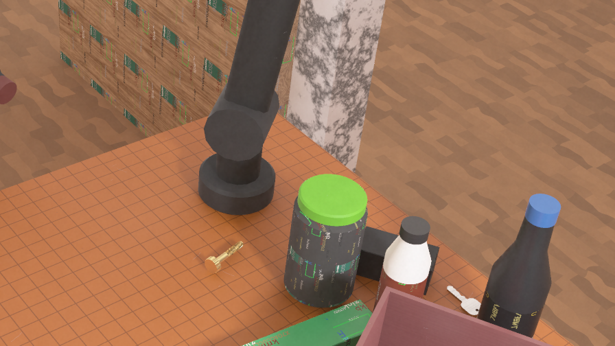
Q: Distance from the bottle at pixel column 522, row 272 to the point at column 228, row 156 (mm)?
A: 392 mm
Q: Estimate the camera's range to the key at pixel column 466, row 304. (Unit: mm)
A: 1176 mm
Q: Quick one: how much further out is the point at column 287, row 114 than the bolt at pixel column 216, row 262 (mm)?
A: 1017 mm
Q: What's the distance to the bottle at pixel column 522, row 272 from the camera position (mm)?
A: 992 mm
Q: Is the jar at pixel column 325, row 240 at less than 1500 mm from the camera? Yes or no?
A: yes
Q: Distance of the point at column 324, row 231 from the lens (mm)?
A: 1076 mm
